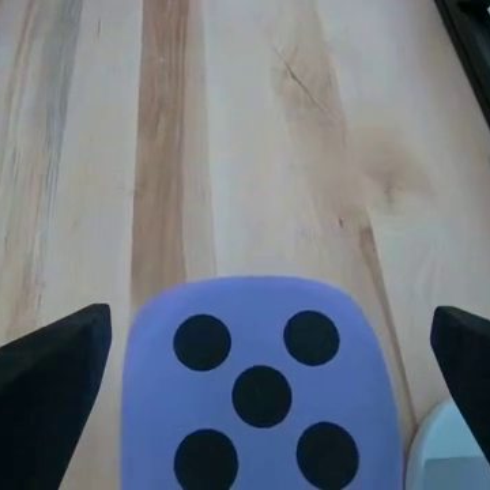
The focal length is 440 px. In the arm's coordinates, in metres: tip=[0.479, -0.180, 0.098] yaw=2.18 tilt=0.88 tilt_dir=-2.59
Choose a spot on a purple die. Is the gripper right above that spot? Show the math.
Purple die: pixel (260, 402)
Spot straight below the gripper: (262, 351)
Offset right in the picture ≈ -0.001 m
Offset up in the picture ≈ -0.014 m
Picture right, in the arm's axes = (cos(yaw), sin(yaw)) = (cos(2.18), sin(2.18)) = (-0.572, 0.820)
Picture up, in the arm's axes = (-sin(yaw), cos(yaw)) = (-0.820, -0.572)
Move = offset right · picture right + offset up · picture up = -0.001 · (-0.572, 0.820) + (-0.014) · (-0.820, -0.572) = (0.012, 0.007) m
New position = tip + move = (0.479, -0.180) + (0.012, 0.007) = (0.491, -0.173) m
Length of the move = √(0.012² + 0.007²) = 0.014 m
Lined up (within 0.02 m)? 0.014 < 0.02, so yes
